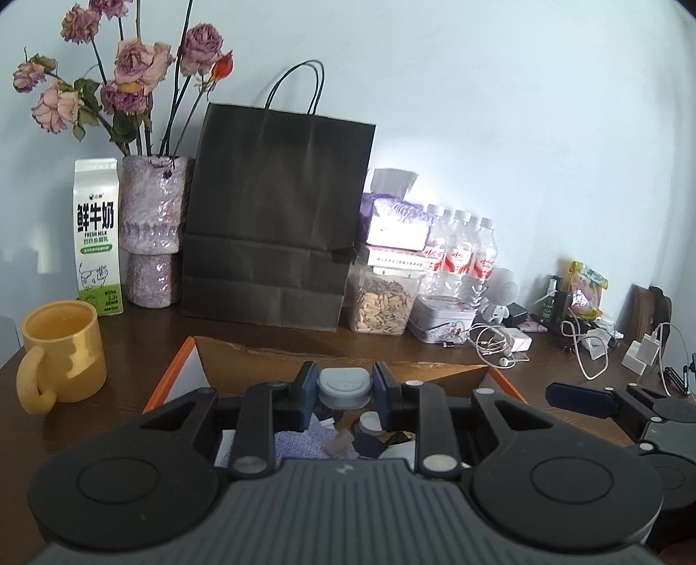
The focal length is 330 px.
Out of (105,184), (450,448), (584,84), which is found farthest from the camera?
(584,84)

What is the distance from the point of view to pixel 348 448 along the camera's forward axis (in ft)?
0.694

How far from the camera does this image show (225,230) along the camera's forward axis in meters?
0.448

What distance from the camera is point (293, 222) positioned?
0.463 meters

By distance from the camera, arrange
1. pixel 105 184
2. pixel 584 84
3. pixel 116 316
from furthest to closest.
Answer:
1. pixel 584 84
2. pixel 116 316
3. pixel 105 184

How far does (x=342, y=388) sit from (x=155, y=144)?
514 millimetres

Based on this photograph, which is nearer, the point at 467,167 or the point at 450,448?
the point at 450,448

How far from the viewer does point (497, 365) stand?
49.5cm

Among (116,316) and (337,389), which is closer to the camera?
(337,389)

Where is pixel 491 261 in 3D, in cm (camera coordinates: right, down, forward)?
(29.5, -5.8, 61.1)

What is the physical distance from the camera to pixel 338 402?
0.417 ft

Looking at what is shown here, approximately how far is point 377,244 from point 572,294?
0.608 m

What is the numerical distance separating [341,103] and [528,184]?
0.445m

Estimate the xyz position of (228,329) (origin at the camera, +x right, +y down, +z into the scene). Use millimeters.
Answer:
(-175, 59, 460)

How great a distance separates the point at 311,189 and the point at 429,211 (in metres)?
0.239

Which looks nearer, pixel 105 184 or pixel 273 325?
pixel 105 184

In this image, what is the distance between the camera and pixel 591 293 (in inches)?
28.78

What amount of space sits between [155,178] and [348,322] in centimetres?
38.9

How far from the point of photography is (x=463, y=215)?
1.946 ft

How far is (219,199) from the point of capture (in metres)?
0.432

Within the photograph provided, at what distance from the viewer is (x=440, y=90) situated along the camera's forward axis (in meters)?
0.522

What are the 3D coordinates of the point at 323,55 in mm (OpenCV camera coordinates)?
(-39, -415, 466)

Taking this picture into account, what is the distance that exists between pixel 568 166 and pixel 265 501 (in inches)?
34.59
